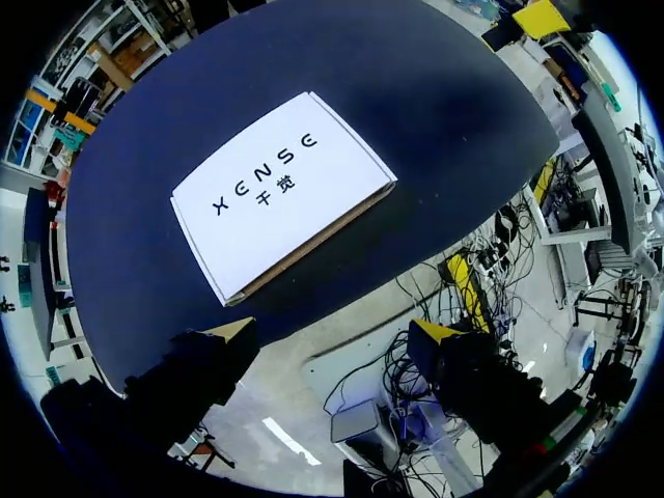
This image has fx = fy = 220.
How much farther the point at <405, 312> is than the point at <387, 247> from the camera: 66.4 centimeters.
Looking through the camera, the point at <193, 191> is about 19.2 centimeters away.
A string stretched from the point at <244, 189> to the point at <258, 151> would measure 4.0 centimeters.
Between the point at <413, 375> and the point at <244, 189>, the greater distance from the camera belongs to the point at <413, 375>.
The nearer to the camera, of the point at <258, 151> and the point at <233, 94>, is the point at <258, 151>.
